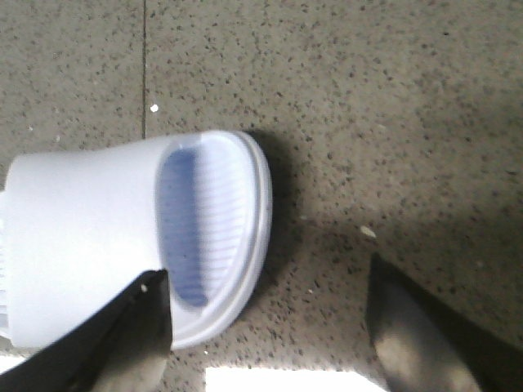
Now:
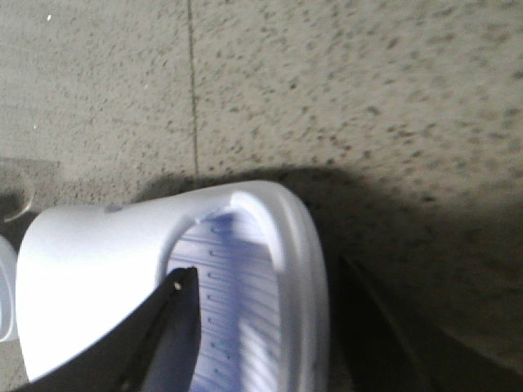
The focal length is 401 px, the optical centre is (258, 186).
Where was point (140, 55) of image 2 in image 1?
[91, 60]
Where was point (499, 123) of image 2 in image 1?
[347, 97]
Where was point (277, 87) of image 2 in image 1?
[216, 82]
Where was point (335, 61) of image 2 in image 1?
[257, 67]
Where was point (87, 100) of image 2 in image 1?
[22, 95]
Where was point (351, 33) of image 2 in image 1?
[267, 52]
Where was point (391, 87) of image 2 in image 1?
[291, 81]
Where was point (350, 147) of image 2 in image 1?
[267, 115]
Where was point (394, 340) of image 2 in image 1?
on the gripper
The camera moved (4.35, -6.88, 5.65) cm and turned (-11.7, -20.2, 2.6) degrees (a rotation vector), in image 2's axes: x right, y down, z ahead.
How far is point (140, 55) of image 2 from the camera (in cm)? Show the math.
Same point in image 1: (91, 60)
Lens distortion: small
With the camera's turn undone = (91, 60) rotated by (11.7, 20.2, -2.6) degrees = (227, -18)
Parallax in x = 227 - 140 = 87 px
Pixels from centre = 227 - 258 = -31 px
Depth = (focal length · move right - pixels from centre · move ahead) / parallax = (401 · 4.35 - (-31) · 5.65) / 87 = (1744.35 - (-175.15)) / 87 = 1919.5 / 87 = 22.1 cm
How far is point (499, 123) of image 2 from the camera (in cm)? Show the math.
Same point in image 1: (347, 97)
Lens distortion: small
With the camera's turn undone = (347, 97) rotated by (11.7, 20.2, -2.6) degrees = (523, -28)
Parallax in y = -28 - 123 = -151 px
Pixels from centre = -28 - 186 = -214 px
Depth = (focal length · move down - pixels from centre · move ahead) / parallax = (401 · (-6.88) - (-214) · 5.65) / (-151) = (-2758.88 - (-1209.1)) / (-151) = -1549.78 / (-151) = 10.3 cm
